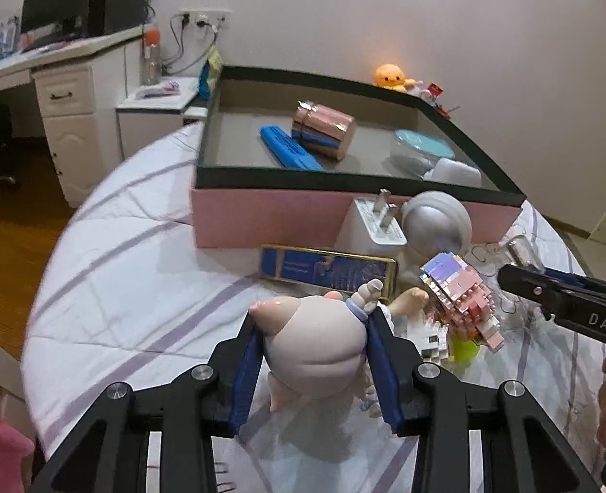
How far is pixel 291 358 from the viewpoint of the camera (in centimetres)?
9.5

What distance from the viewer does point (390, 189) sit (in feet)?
0.579

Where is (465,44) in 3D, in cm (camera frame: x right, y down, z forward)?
(78.3, -98.1, 103.0)

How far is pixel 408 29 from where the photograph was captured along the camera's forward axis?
1.020 m

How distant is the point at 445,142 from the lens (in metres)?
0.320

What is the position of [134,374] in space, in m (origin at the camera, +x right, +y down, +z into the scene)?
(-0.081, 0.062, 0.116)

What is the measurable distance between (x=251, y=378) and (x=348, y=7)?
140.1 cm

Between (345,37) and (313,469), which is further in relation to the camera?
(345,37)

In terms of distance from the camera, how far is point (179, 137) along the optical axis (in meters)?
0.271

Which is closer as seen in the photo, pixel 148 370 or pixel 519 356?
pixel 148 370

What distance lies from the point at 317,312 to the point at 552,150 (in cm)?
222.2

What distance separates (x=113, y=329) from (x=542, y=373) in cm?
28.4

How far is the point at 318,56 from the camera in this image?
1.140 metres

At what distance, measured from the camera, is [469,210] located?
0.206 meters

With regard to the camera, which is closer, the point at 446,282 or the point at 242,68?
the point at 446,282

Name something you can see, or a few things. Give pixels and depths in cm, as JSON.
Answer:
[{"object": "blue tube", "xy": [290, 147], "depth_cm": 25.2}, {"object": "white case", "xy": [455, 173], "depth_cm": 21.5}, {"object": "pink box", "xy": [270, 216], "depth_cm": 17.4}, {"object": "teal lid", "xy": [422, 148], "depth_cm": 27.2}, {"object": "pink brick model", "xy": [463, 298], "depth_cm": 12.5}, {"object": "striped bedsheet", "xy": [136, 307], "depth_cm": 14.1}]

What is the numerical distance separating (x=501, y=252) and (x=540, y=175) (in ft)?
6.669

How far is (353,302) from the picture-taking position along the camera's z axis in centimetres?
10.5
